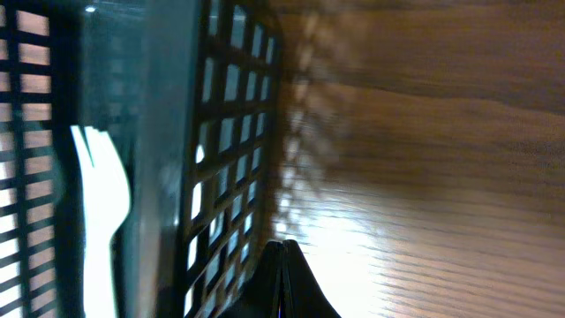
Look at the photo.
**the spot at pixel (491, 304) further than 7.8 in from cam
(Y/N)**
N

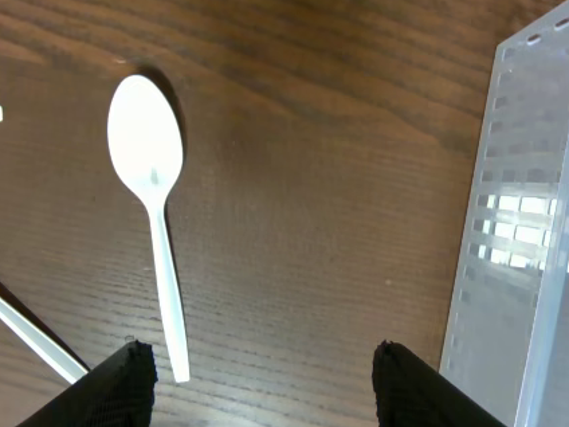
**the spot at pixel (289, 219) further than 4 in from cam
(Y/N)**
Y

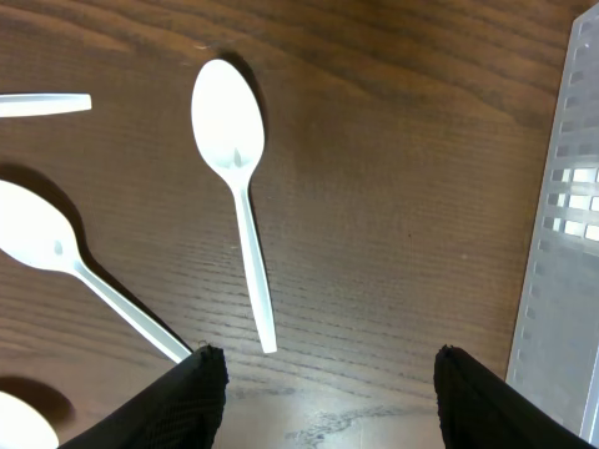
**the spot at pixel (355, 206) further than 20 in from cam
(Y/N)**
N

